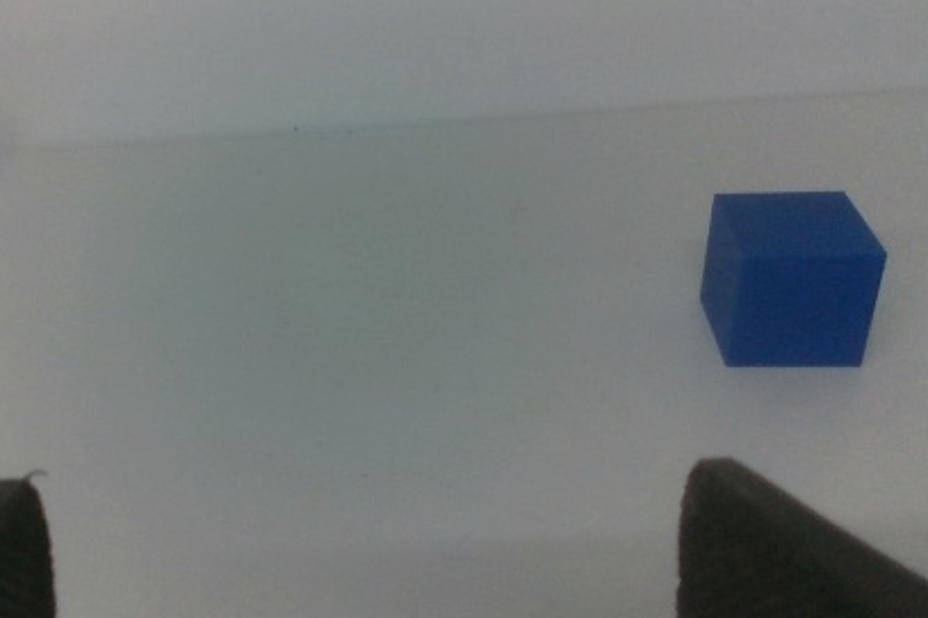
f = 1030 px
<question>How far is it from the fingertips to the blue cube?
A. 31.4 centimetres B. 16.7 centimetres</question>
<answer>A</answer>
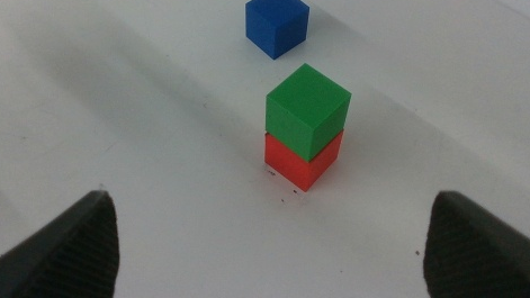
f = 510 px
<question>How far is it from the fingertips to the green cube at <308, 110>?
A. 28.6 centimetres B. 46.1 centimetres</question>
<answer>A</answer>
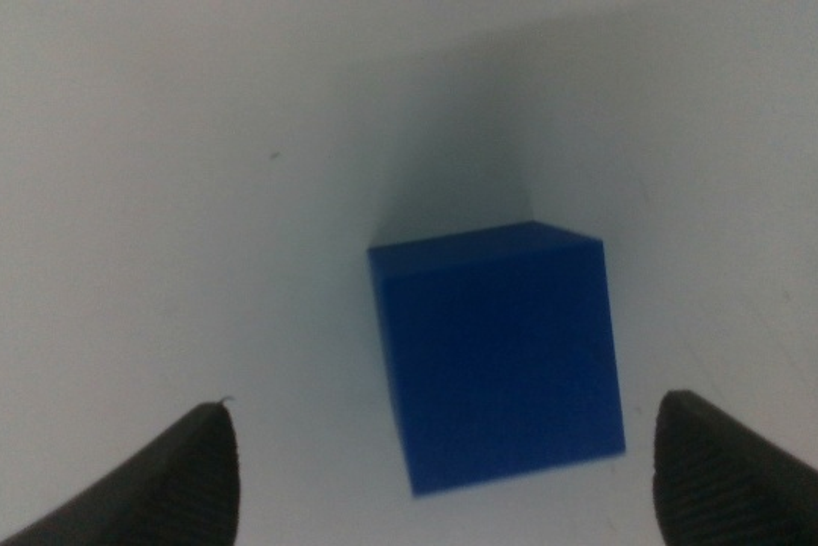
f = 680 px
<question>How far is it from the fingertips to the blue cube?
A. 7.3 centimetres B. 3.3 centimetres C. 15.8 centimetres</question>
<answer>B</answer>
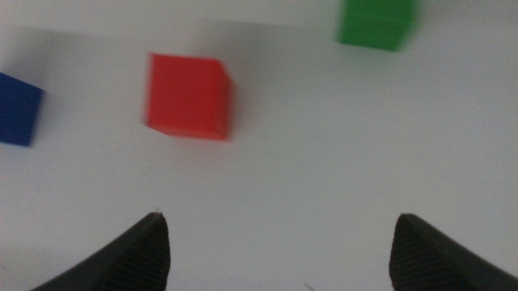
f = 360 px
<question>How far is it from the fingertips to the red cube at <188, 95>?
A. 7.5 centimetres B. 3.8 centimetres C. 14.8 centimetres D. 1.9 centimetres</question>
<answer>C</answer>
